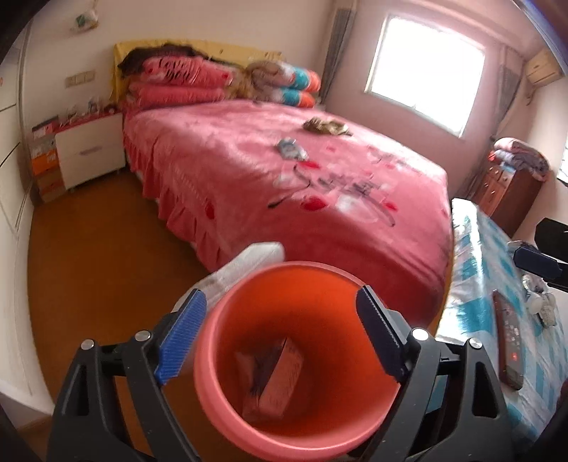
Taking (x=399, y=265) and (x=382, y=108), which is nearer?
(x=399, y=265)

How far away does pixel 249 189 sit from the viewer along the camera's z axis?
488mm

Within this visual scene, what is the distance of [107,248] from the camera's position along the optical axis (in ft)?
2.557

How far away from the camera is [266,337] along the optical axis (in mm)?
333

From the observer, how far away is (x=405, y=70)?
1890 millimetres

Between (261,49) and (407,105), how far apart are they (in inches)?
74.10

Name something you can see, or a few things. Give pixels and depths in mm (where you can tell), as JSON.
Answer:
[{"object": "white bag", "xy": [245, 267], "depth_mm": 286}, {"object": "white nightstand", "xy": [91, 153]}, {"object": "blue-checked cloth", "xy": [497, 270]}, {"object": "pink bed", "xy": [249, 185], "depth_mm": 494}, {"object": "small blue-and-white wrapper", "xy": [292, 148], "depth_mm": 677}, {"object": "dark remote", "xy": [509, 338]}]

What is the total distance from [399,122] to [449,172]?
2.947 ft

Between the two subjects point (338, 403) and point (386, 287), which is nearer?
point (338, 403)

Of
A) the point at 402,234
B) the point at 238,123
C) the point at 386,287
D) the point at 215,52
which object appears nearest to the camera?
the point at 386,287

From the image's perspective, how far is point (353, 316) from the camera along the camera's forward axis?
0.266 meters

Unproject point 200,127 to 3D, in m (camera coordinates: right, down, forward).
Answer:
(-0.327, -0.426, 0.765)

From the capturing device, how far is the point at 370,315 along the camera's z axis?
0.303 ft

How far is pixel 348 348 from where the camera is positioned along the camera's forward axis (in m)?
0.280

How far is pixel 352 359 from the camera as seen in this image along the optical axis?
0.872 ft

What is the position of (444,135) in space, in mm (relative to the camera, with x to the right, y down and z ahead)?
(1985, -1176, 1895)

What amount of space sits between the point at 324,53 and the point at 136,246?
3.225m

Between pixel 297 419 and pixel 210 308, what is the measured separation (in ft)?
0.743
